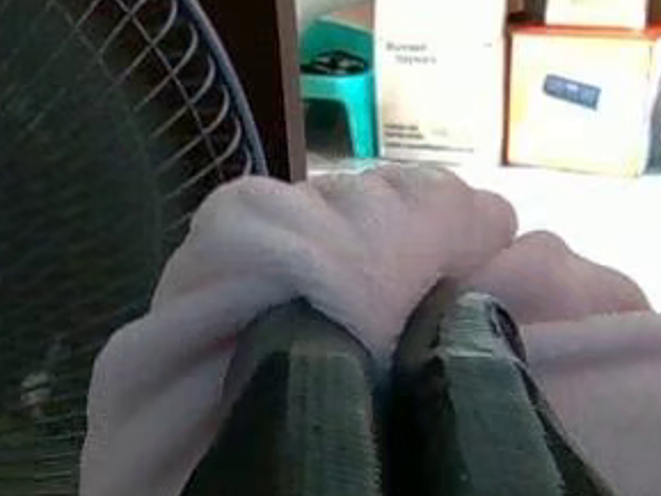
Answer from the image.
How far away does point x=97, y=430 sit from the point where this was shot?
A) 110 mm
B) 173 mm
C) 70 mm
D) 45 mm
A) 110 mm
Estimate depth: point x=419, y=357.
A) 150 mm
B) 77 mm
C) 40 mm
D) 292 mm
B) 77 mm
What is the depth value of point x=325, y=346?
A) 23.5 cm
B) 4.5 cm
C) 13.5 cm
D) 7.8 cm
D) 7.8 cm
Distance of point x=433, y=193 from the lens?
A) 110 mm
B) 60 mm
A) 110 mm
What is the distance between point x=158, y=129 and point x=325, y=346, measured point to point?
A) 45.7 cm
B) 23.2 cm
B) 23.2 cm
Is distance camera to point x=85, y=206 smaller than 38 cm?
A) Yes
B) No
A) Yes
